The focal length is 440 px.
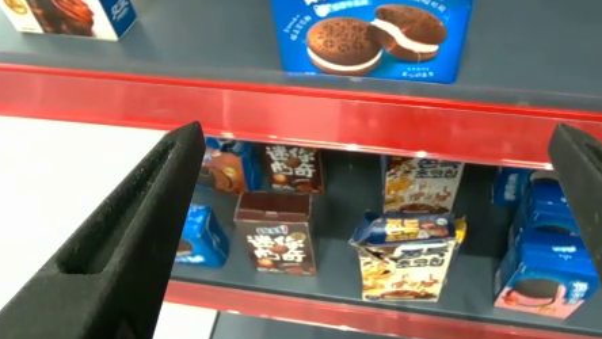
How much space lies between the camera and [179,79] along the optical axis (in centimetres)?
28.7

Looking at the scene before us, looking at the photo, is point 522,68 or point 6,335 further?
point 522,68

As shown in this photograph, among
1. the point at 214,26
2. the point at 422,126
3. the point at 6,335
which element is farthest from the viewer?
the point at 214,26

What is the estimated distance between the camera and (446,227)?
1.609 ft

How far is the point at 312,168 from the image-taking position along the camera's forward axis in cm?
68.2

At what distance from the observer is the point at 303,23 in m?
0.242

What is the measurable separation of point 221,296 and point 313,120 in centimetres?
45.0

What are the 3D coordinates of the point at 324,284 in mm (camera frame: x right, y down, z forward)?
(35, 161, 627)

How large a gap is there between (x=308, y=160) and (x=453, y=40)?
449 mm

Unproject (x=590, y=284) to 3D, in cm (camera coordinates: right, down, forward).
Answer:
(31.9, 12.7, 46.1)

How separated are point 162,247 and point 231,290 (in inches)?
22.19

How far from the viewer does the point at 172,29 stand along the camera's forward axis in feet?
1.067

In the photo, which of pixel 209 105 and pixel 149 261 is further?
pixel 209 105

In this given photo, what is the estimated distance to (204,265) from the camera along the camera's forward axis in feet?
2.159

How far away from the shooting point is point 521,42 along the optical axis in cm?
26.9

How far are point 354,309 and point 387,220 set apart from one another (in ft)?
0.544

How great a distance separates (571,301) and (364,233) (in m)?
0.261

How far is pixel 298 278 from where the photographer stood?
0.636 m

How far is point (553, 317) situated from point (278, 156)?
431 millimetres

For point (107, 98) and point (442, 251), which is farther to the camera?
point (442, 251)

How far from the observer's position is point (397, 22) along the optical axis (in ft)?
0.747

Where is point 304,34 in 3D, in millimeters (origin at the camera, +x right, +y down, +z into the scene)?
(2, -75, 247)

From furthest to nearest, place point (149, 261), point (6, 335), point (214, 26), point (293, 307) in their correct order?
point (293, 307) > point (214, 26) > point (149, 261) > point (6, 335)
